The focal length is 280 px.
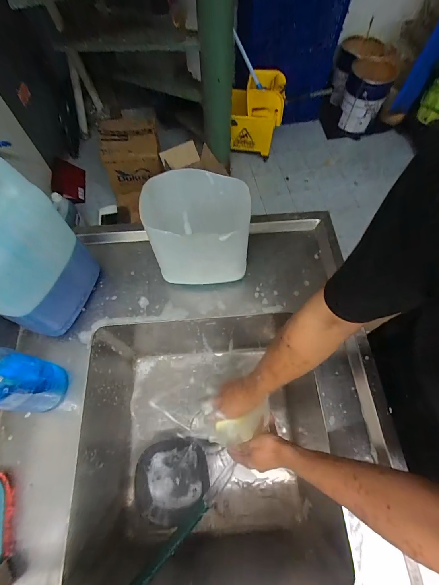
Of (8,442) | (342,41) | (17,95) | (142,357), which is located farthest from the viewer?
(342,41)

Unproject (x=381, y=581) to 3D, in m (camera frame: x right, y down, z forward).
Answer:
(0.251, 0.449, 0.434)

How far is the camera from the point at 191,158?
144.6cm

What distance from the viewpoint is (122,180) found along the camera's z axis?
1.751m

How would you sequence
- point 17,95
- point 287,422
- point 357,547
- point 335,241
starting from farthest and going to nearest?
point 17,95, point 287,422, point 335,241, point 357,547

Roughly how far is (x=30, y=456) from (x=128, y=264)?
42.3 cm

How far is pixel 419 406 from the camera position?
471mm

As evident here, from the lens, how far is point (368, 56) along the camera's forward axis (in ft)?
6.398

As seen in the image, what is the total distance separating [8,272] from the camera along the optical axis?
41.9cm

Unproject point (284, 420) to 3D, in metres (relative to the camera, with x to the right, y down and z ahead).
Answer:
(0.186, 0.366, 0.799)

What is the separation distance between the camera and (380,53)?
79.92 inches

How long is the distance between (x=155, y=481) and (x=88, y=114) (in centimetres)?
268.3

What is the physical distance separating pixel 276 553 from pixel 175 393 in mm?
432

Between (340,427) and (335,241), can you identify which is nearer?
(340,427)

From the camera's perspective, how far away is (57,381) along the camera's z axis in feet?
1.756

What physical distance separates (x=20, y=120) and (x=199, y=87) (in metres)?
1.132

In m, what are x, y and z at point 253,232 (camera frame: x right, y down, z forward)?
(0.085, -0.152, 0.708)

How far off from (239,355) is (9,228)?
65.7 centimetres

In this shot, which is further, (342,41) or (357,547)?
(342,41)

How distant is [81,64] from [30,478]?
2.494 m

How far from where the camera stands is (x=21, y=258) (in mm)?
433

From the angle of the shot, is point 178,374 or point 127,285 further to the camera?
point 178,374

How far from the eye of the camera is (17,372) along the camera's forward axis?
1.508 feet
